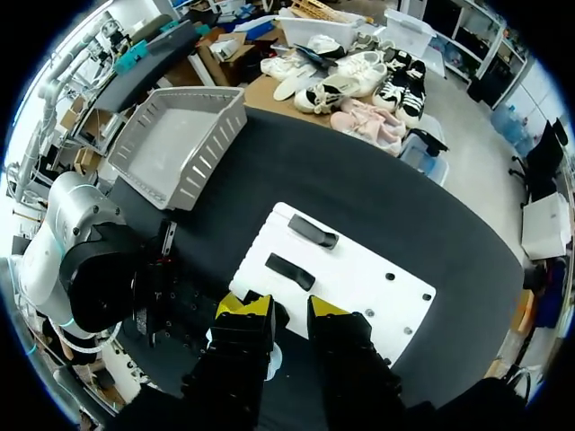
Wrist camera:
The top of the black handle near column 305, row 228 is four centimetres above the table.
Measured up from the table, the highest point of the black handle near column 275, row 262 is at five centimetres.
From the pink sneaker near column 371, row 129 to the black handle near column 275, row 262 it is forty-eight centimetres.
